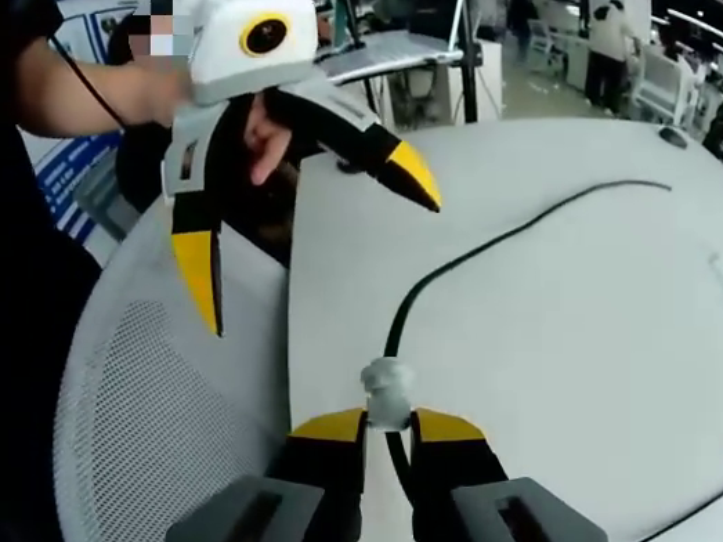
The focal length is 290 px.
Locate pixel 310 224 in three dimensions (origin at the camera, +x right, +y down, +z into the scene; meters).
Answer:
(-0.069, -0.062, 0.385)

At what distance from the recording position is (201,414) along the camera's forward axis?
0.200m

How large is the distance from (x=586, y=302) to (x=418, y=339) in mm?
174

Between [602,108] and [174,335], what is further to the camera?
[602,108]

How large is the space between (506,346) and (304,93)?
0.801 ft

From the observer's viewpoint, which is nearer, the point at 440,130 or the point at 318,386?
the point at 318,386

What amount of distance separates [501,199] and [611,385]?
259 millimetres

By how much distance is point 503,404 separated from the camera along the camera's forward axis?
0.191 metres

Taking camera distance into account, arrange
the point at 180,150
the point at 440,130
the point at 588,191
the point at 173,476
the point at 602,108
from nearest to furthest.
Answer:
the point at 180,150 → the point at 173,476 → the point at 588,191 → the point at 440,130 → the point at 602,108

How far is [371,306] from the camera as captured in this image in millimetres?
280

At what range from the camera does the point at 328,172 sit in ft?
1.536

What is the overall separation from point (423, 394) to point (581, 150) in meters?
0.502

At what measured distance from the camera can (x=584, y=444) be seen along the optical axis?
0.480ft

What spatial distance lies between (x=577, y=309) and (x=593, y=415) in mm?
105

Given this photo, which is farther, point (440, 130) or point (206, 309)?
point (440, 130)

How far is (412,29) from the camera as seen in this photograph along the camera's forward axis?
55.3cm

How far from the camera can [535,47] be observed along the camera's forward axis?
2.710m

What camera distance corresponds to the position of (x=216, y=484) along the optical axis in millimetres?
173

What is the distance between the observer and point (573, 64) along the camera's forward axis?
7.039 feet

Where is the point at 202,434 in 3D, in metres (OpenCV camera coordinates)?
(-0.135, 0.137, 0.191)

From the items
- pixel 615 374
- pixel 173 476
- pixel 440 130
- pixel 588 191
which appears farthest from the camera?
pixel 440 130

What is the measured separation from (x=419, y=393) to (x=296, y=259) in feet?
0.694

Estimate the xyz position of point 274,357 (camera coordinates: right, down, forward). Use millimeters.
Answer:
(-90, 88, 281)
